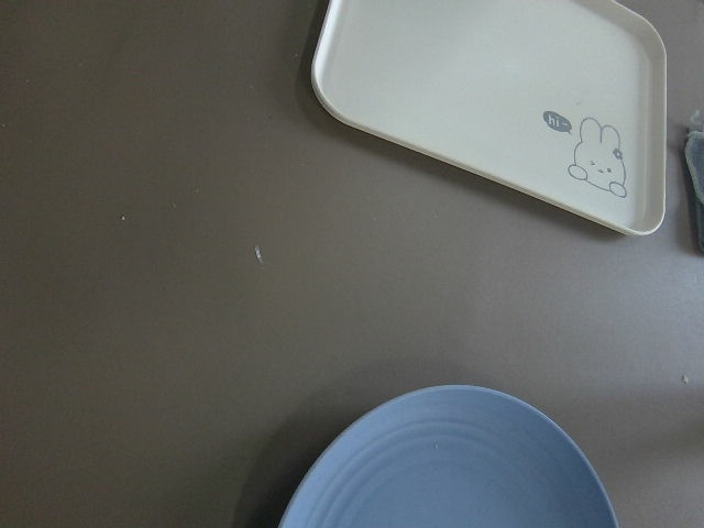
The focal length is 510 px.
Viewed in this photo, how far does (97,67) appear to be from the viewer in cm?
30.1

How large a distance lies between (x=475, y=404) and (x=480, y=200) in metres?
0.147

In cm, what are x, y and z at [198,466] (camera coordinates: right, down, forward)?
(-8.1, 10.5, 27.0)

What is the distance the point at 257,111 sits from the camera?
32.9 cm

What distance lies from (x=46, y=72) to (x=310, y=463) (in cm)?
26.9

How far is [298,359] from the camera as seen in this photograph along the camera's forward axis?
0.301m

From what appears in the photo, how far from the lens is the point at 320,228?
1.066 feet

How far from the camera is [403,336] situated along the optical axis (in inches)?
12.89

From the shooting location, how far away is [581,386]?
14.37 inches

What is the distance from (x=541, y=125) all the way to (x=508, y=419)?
0.763 feet

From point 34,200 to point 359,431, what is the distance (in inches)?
8.40

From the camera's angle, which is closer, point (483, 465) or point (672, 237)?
point (483, 465)

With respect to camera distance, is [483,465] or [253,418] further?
[483,465]

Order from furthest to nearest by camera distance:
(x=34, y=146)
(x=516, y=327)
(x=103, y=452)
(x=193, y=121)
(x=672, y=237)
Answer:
1. (x=672, y=237)
2. (x=516, y=327)
3. (x=193, y=121)
4. (x=34, y=146)
5. (x=103, y=452)

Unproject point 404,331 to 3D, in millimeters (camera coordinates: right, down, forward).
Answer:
(33, 41, 328)

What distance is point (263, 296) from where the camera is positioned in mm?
303

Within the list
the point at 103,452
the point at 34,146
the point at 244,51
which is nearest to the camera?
the point at 103,452

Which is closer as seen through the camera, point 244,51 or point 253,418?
point 253,418

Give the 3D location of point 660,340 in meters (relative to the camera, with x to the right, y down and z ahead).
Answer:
(0.241, 0.058, 0.400)

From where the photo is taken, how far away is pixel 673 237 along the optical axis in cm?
43.3

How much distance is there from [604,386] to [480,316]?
0.112m

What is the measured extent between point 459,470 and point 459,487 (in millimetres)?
10

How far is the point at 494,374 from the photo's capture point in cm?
34.3
